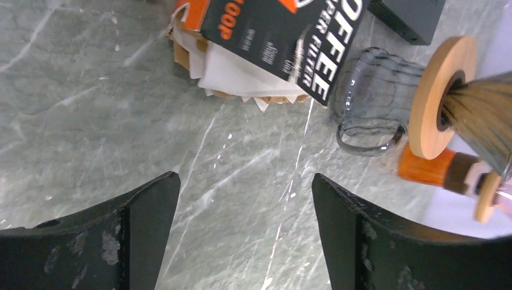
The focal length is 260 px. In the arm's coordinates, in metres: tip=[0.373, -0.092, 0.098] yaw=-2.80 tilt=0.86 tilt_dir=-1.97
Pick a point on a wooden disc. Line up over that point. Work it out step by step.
Wooden disc: at (454, 58)
Where the gripper would land: (185, 144)
Gap right in the picture ≈ 0.207 m
Gap up in the picture ≈ 0.070 m
Picture right, in the arm's axes = (cos(yaw), sin(yaw)) = (cos(-2.80), sin(-2.80)) = (-0.942, -0.335)
Picture up, in the arm's axes = (-sin(yaw), cos(yaw)) = (0.335, -0.942)
Move = gap right × picture right + gap up × picture up = 0.207 × (-0.942, -0.335) + 0.070 × (0.335, -0.942) = (-0.172, -0.135) m
Target = tip + move = (0.373, -0.092) + (-0.172, -0.135) = (0.201, -0.227) m
Distance to move = √((-0.172)² + (-0.135)²) = 0.219 m
Lined up to begin with (within 0.02 m)? 0.219 ≥ 0.02, so no
